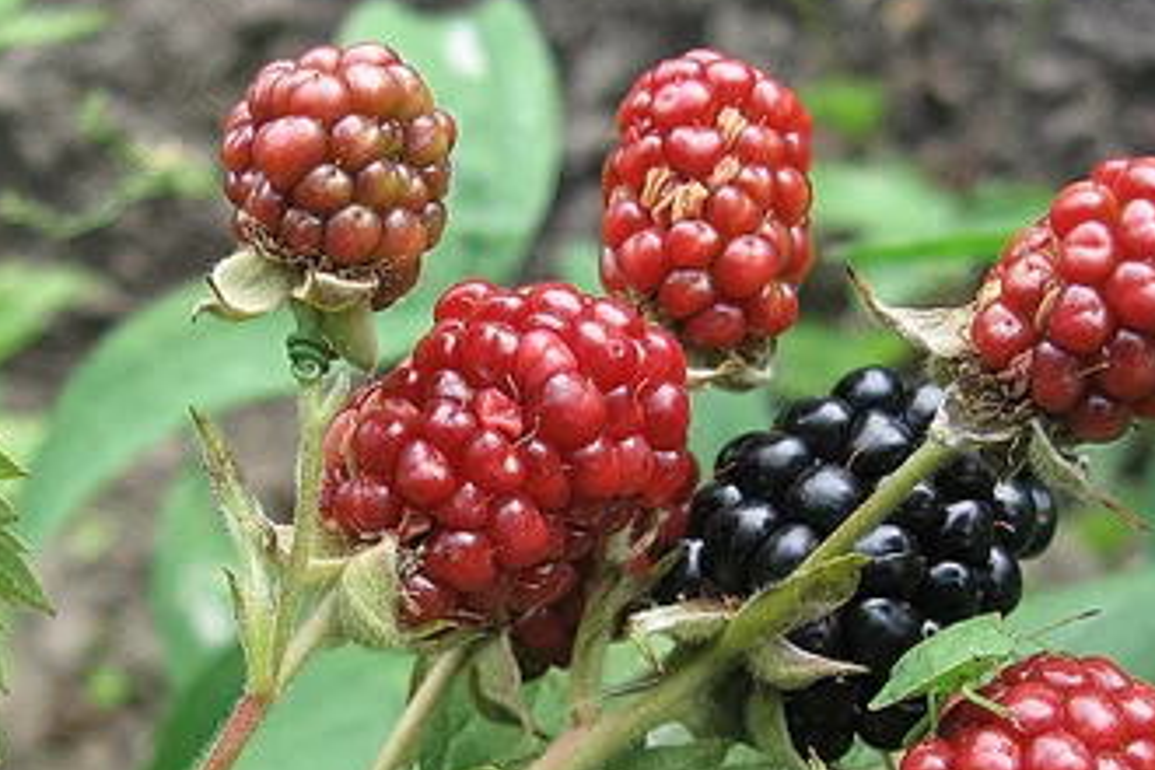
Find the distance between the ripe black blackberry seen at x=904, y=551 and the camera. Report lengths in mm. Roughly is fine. 174 mm
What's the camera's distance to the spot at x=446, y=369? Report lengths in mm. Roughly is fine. 173 mm
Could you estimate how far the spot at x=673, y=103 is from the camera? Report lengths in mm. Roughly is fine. 182 mm
